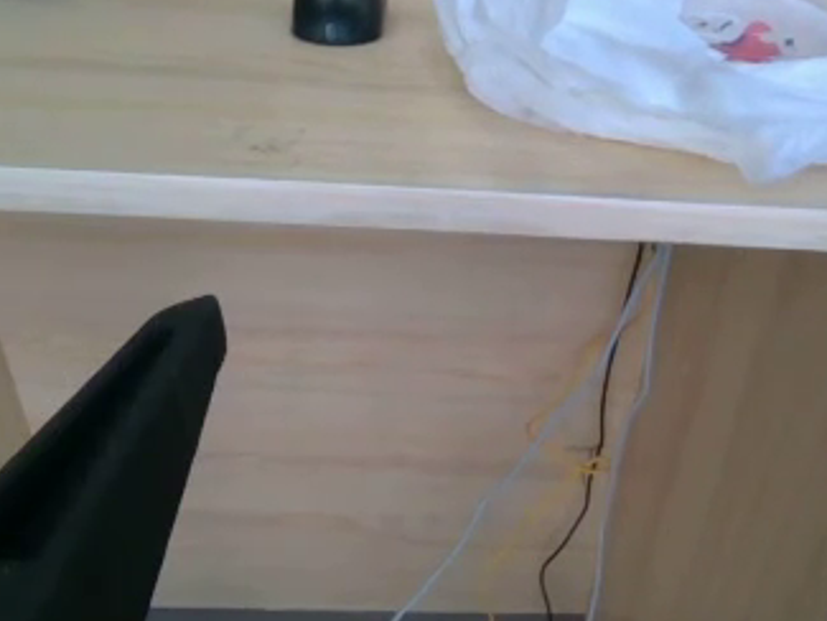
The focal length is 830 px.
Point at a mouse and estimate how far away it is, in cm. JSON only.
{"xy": [339, 13], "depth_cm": 43.9}
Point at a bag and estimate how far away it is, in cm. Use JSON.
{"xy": [757, 24], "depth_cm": 43.0}
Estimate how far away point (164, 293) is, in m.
0.871
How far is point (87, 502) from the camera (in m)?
0.085
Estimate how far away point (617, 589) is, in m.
1.009
